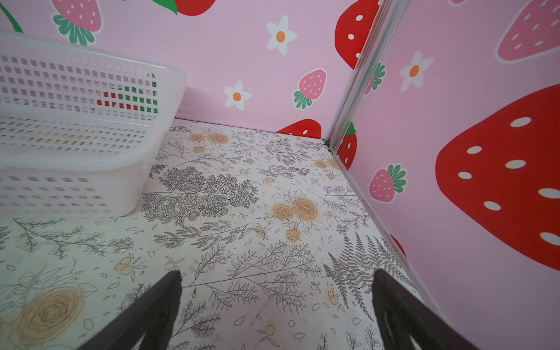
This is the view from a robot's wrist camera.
far object the spot at column 183, row 254 vs the spot at column 419, row 264 = the spot at column 419, row 264
the spot at column 495, row 269 range from camera = 0.231 m
farther from camera (the spot at column 504, row 192 vs the spot at column 383, row 22) = the spot at column 383, row 22
depth to the spot at column 107, row 248 = 0.202 m
sensor-to-spot at column 160, row 240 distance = 0.220 m
